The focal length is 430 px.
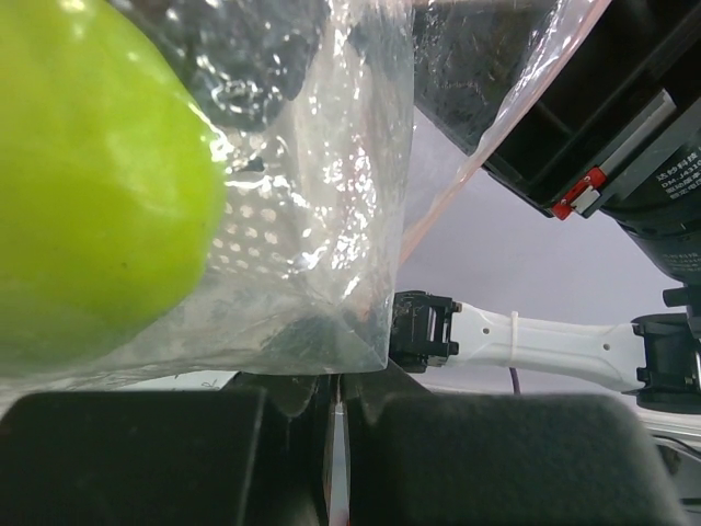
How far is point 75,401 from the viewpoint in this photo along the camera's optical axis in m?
0.03

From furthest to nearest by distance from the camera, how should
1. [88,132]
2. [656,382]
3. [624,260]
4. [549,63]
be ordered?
[624,260] > [656,382] > [549,63] > [88,132]

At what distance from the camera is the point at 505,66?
0.13m

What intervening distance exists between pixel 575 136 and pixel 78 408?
157 millimetres

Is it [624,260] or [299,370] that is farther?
[624,260]

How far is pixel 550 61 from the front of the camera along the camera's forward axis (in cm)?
12.9

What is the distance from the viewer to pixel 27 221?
0.198 feet

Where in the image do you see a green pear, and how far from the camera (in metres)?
[89,186], 0.062 metres

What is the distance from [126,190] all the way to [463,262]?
73.0 centimetres

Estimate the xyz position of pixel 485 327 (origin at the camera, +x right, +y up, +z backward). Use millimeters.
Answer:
(152, -63, -452)

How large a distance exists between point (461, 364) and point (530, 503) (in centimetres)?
45.2

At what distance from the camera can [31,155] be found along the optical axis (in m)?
0.06

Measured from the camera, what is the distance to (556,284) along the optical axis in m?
0.72

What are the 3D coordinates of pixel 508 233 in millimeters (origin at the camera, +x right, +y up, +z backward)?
(278, 55, -714)

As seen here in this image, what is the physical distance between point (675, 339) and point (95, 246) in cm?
51.6

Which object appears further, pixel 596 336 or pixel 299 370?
pixel 596 336

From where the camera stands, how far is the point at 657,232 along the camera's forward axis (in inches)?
7.27

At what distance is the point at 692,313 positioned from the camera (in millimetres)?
232
